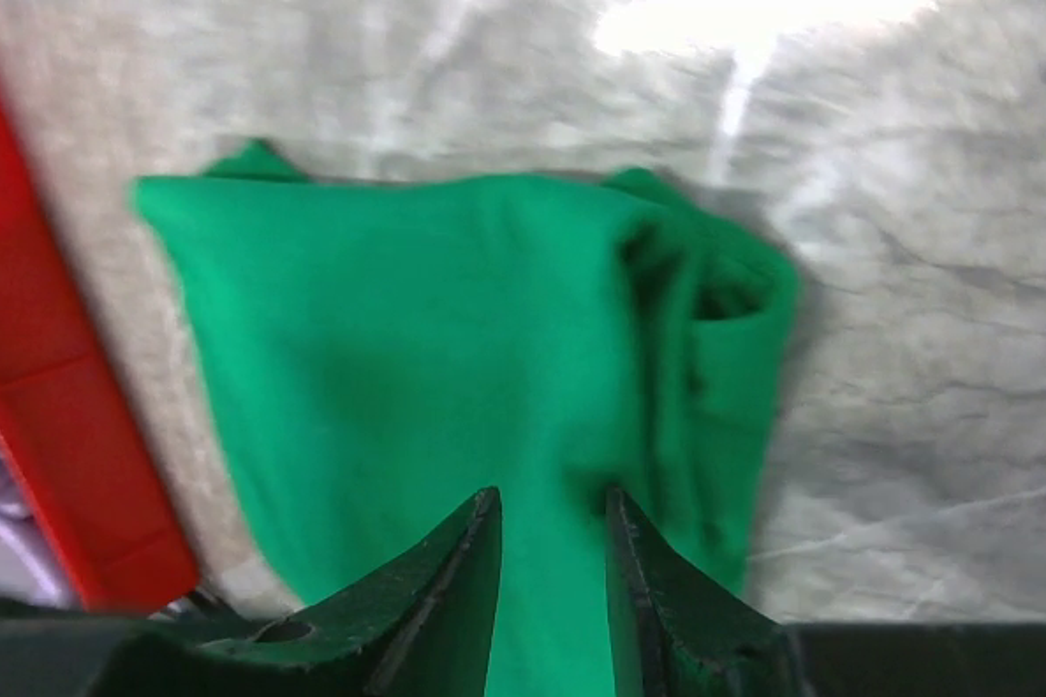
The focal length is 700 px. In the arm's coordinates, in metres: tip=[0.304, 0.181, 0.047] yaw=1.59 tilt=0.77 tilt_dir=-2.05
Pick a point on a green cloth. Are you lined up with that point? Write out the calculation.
Green cloth: pixel (548, 338)
Where the gripper would land, going straight down: (585, 481)
Error right in the image ≈ -0.016 m
Error up in the image ≈ 0.028 m
Image right, in the arm's axes = (cos(yaw), sin(yaw)) = (cos(1.59), sin(1.59)) = (-0.019, 1.000)
Image up, in the arm's axes = (-sin(yaw), cos(yaw)) = (-1.000, -0.019)
Move = error right * image right + error up * image up = -0.016 * (-0.019, 1.000) + 0.028 * (-1.000, -0.019) = (-0.028, -0.017) m
New position = tip + move = (0.304, 0.181) + (-0.028, -0.017) = (0.276, 0.164) m
Distance to move = sqrt((-0.028)^2 + (-0.017)^2) = 0.033 m
Lined up (within 0.02 m)? 0.033 >= 0.02, so no
